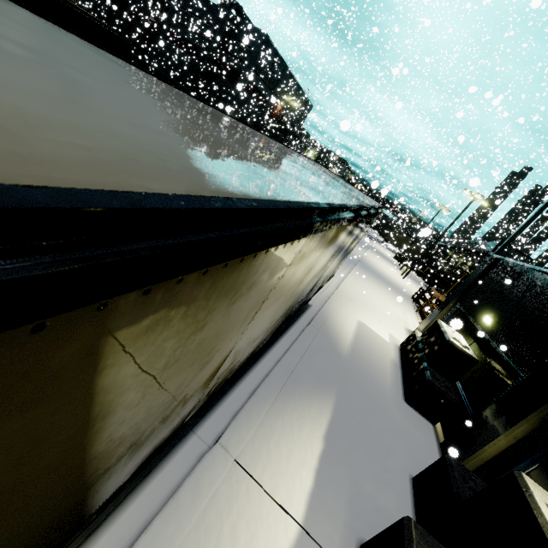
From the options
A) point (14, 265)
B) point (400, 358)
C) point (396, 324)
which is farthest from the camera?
point (396, 324)

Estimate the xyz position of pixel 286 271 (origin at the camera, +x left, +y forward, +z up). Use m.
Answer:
(-0.09, 2.08, 0.02)

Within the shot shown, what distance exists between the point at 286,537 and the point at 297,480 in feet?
2.34

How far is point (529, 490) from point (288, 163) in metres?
5.09

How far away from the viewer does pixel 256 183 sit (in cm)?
132

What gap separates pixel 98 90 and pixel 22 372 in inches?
46.5

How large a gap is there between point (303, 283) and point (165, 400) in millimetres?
2331

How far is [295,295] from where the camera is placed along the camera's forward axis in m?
3.81

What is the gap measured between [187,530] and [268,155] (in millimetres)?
4014

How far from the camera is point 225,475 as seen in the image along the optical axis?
11.7ft

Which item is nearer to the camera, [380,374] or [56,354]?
[56,354]

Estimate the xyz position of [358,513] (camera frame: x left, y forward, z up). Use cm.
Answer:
(-127, 413, -361)

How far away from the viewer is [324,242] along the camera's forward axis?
8.95ft

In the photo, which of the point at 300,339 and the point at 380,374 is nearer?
the point at 300,339

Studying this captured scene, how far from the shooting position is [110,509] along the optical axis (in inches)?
117

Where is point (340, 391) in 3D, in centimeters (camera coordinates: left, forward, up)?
(-155, 641, -275)

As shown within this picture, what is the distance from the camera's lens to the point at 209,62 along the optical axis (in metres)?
38.5

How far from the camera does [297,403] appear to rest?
5.32 metres

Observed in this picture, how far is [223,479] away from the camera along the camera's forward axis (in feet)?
11.5

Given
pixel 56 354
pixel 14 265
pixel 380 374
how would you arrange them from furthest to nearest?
pixel 380 374
pixel 56 354
pixel 14 265

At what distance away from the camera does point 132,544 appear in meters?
2.81

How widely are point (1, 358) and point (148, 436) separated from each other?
176 cm

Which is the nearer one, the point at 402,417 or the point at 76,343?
the point at 76,343
